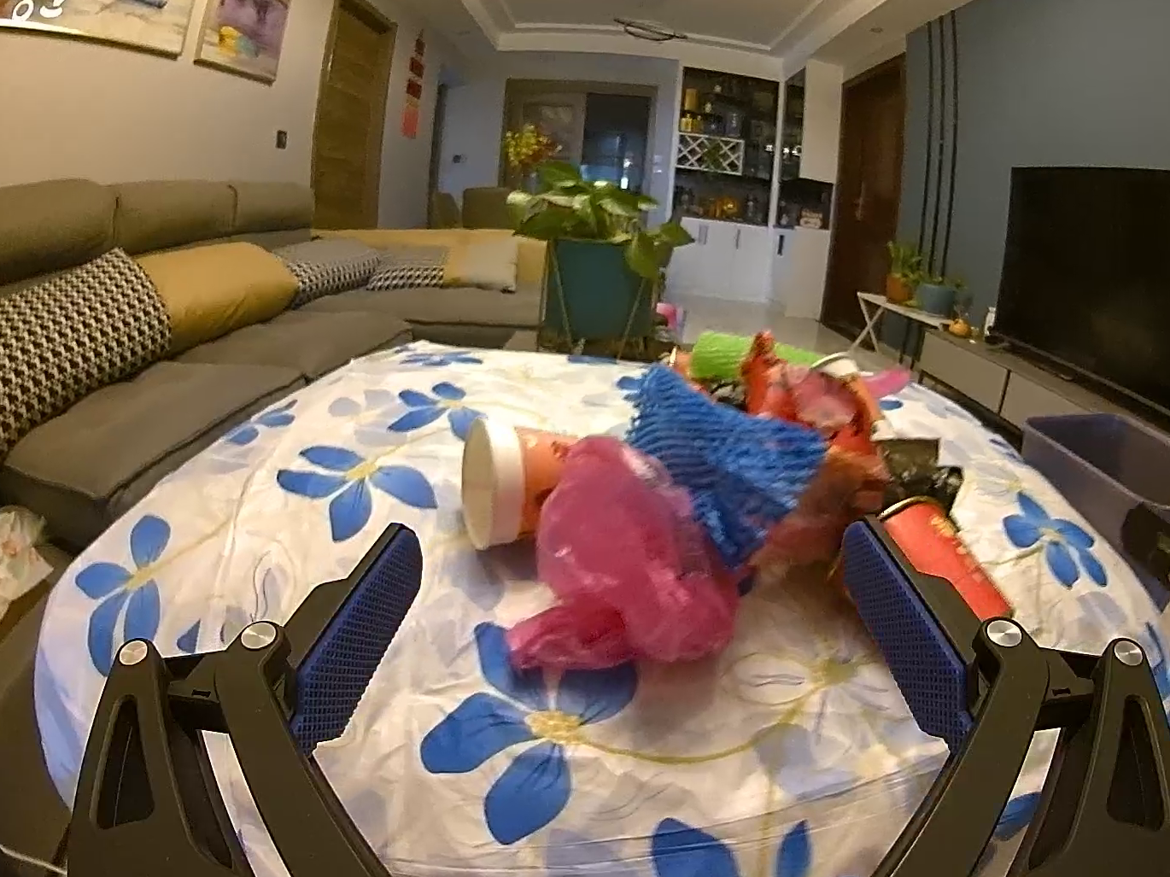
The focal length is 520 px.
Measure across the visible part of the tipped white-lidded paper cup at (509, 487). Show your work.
Real span ≈ 6.5 cm
Edges: (496, 547), (524, 427)
Span in pixels = √((524 - 496)² + (547 - 427)²) = 123 px
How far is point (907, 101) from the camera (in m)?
2.877
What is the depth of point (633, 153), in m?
4.748
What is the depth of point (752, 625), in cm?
23.2
